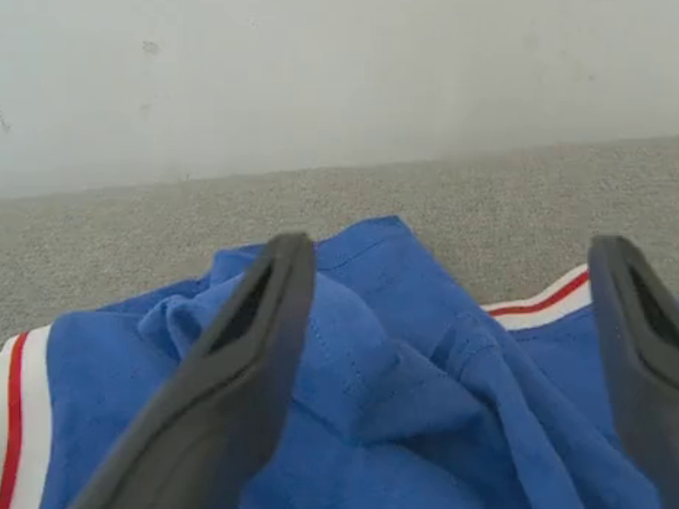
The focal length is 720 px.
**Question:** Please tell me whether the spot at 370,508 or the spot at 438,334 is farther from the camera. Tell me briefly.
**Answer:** It's the spot at 438,334.

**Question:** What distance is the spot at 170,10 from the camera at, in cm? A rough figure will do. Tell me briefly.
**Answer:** 49 centimetres.

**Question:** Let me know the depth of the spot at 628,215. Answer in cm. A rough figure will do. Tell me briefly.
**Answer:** 35 centimetres from the camera.

